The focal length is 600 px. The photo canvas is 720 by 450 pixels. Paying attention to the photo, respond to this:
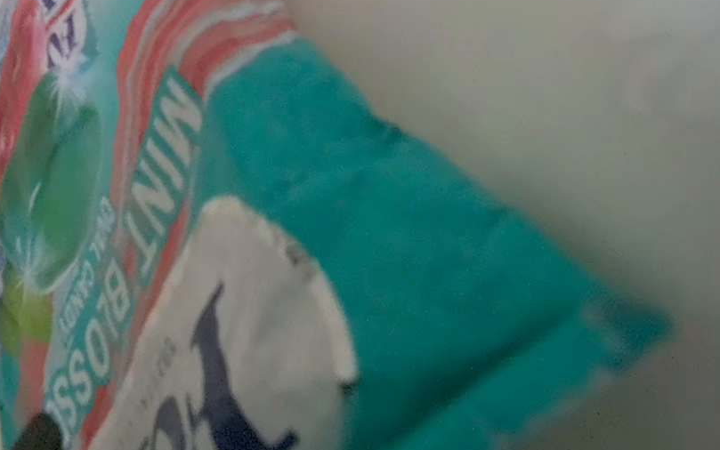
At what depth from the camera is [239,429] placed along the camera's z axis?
67mm

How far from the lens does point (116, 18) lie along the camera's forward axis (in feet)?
0.35

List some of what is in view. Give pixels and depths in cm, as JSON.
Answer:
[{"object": "teal mint packet", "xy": [181, 176], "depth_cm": 9.0}]

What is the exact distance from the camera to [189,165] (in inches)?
3.45

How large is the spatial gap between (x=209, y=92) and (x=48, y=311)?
0.07m

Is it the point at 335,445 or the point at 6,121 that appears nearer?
the point at 335,445

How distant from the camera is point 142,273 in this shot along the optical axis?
0.10 meters

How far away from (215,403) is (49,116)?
80 mm

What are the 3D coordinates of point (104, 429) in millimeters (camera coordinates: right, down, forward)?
(-40, 30, 93)

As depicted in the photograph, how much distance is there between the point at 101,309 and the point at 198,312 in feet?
0.13

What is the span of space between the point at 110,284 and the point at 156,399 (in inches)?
1.32

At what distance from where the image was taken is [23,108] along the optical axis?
0.12 meters

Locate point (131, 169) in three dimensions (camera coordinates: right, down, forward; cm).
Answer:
(-4.0, -0.8, 10.0)

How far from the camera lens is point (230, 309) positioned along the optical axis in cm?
7.1

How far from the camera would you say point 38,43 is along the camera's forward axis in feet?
0.40

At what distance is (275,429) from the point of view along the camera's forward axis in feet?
0.21
